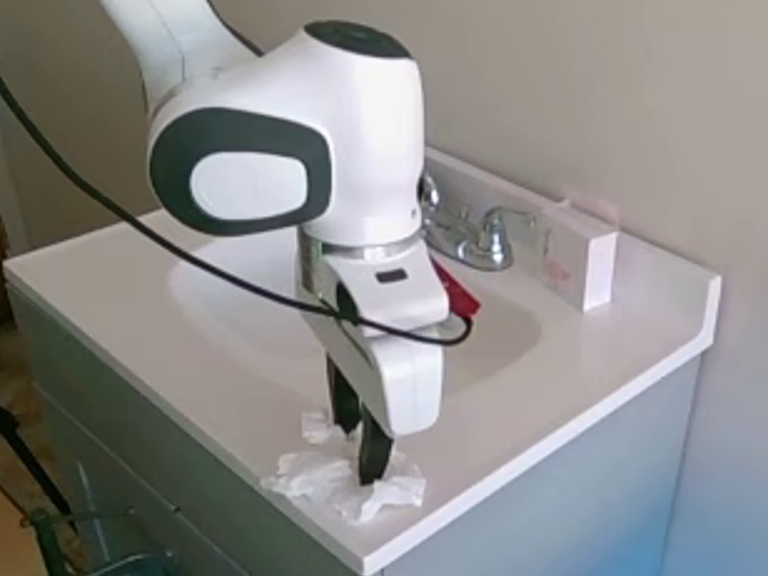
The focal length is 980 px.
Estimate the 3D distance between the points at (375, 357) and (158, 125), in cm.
19.6
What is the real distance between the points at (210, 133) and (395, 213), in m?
0.131
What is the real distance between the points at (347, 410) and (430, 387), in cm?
15.6
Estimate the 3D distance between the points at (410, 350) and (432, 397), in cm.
4.1
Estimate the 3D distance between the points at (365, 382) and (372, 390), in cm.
1.4
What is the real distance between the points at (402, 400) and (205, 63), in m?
0.257
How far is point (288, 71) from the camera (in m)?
0.599
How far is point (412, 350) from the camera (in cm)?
65.9
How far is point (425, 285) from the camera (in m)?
0.663
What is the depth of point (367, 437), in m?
0.748
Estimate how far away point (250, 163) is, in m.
0.593
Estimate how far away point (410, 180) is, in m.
0.652
